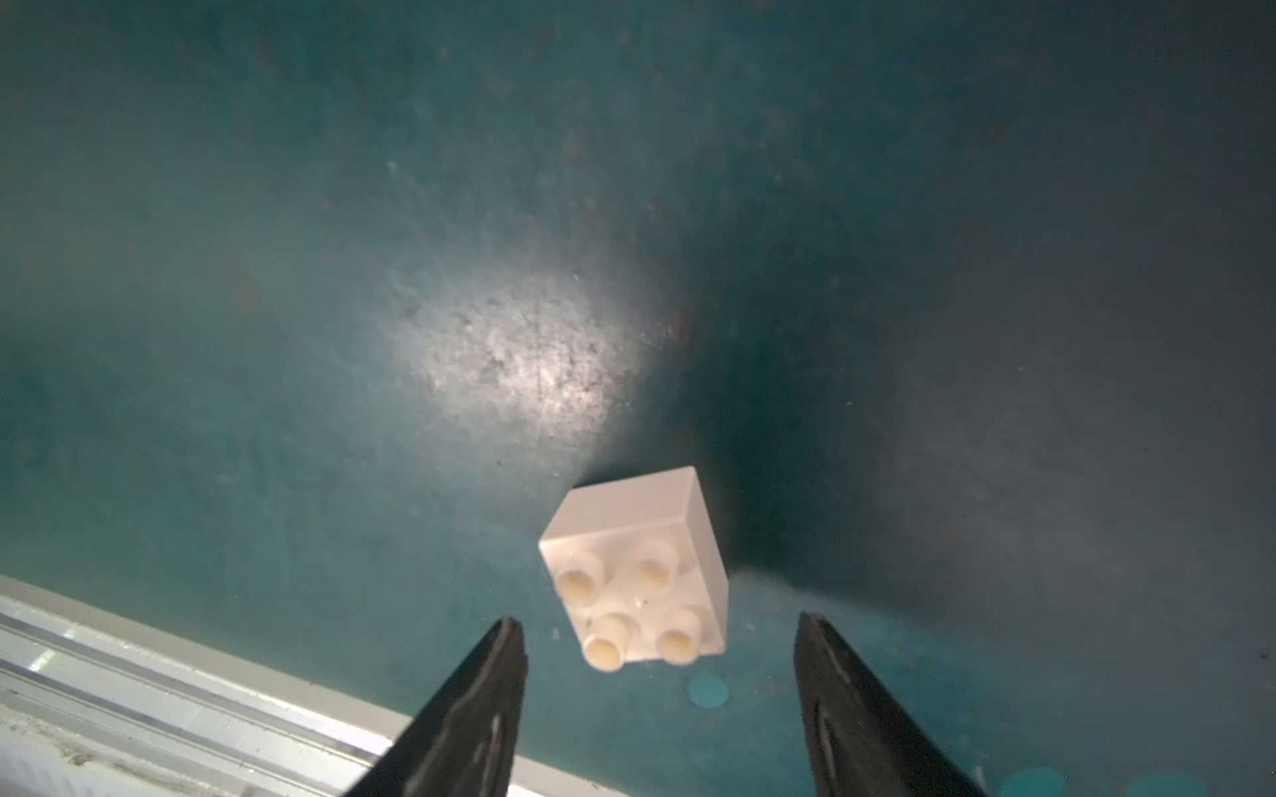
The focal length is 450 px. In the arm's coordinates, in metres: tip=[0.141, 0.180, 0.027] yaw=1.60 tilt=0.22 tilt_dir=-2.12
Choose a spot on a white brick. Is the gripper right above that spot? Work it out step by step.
White brick: at (638, 565)
Spot straight below the gripper: (644, 648)
Offset right in the image: about -0.001 m
Offset up in the image: about 0.020 m
Image right, in the arm's axes = (cos(yaw), sin(yaw)) = (cos(1.60), sin(1.60)) = (-0.029, 1.000)
Image up, in the arm's axes = (-sin(yaw), cos(yaw)) = (-1.000, -0.029)
Move = offset right * image right + offset up * image up = -0.001 * (-0.029, 1.000) + 0.020 * (-1.000, -0.029) = (-0.020, -0.002) m
Target = tip + move = (0.141, 0.180) + (-0.020, -0.002) = (0.121, 0.178) m
Length of the move = sqrt((-0.020)^2 + (-0.002)^2) = 0.02010 m
Lined up (within 0.02 m)? 0.02010 >= 0.02, so no
